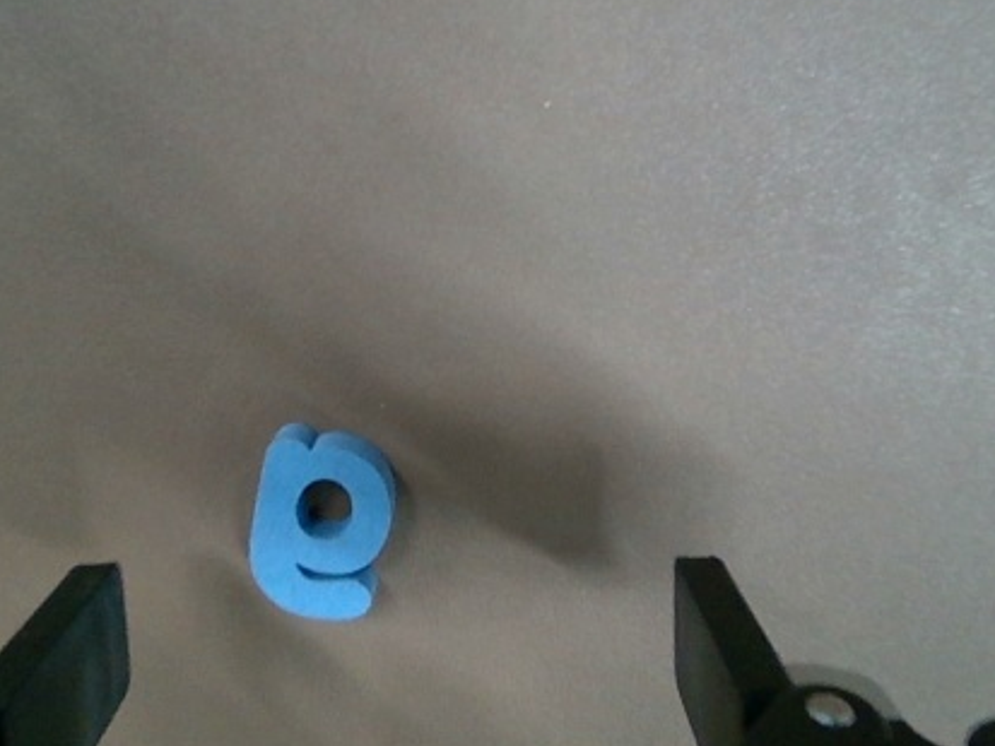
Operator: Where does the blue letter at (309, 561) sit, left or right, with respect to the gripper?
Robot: Left
